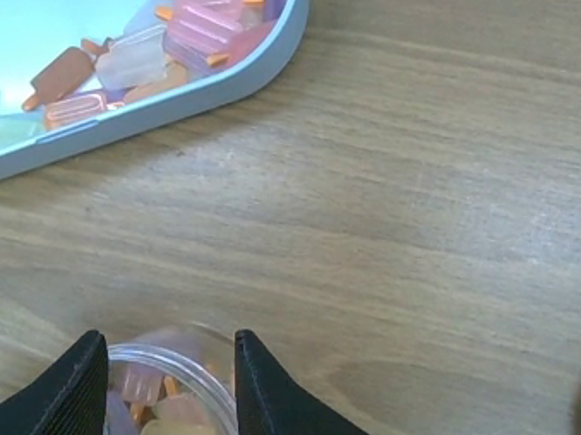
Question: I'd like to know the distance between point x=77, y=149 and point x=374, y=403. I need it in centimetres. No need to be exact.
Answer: 15 centimetres

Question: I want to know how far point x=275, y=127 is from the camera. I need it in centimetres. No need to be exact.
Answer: 27 centimetres

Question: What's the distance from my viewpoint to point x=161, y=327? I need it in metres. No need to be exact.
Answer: 0.27 metres

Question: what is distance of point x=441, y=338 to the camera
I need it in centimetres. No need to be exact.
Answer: 26 centimetres

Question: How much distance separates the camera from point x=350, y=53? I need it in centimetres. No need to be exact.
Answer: 26 centimetres

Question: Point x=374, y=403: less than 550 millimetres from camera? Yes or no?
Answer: yes

